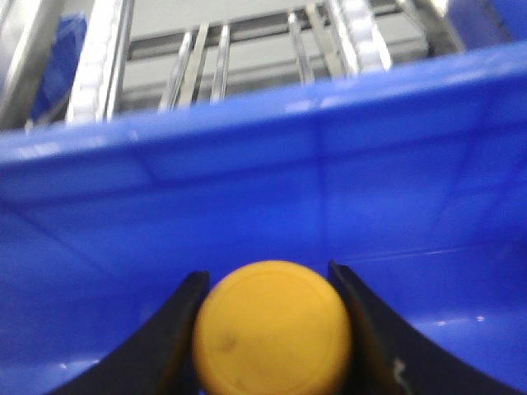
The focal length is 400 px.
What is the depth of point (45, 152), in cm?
15.9
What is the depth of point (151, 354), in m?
0.074
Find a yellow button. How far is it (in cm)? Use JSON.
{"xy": [273, 328], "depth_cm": 8.7}
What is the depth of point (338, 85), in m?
0.154
